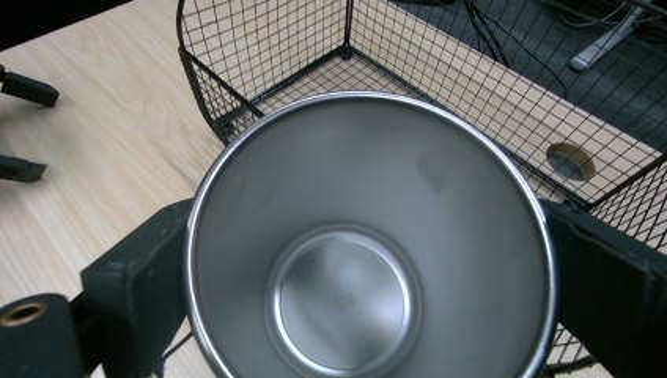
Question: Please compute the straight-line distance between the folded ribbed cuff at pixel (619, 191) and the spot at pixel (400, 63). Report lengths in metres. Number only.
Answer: can't see any folded ribbed cuff

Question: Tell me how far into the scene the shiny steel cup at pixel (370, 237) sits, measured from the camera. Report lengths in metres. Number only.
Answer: 0.107

